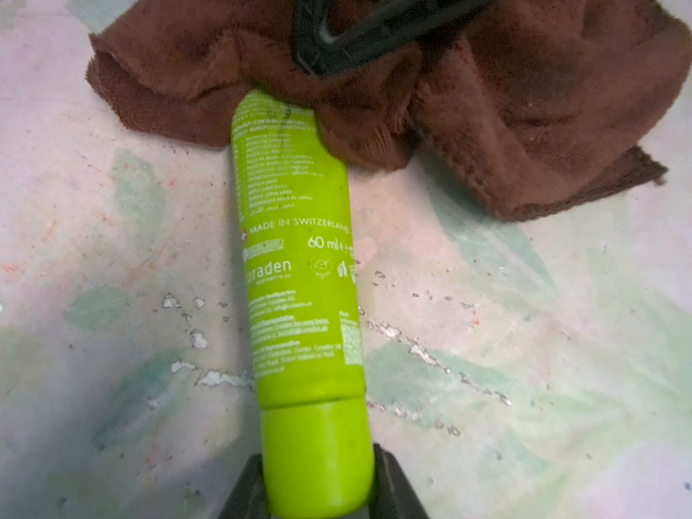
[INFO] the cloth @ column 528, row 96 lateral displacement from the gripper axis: Right by 3 in.
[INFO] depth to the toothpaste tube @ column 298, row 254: 4 in.
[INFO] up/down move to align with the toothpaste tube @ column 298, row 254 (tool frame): Up by 2 in.
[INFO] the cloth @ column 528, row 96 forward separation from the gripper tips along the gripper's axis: 3 in.
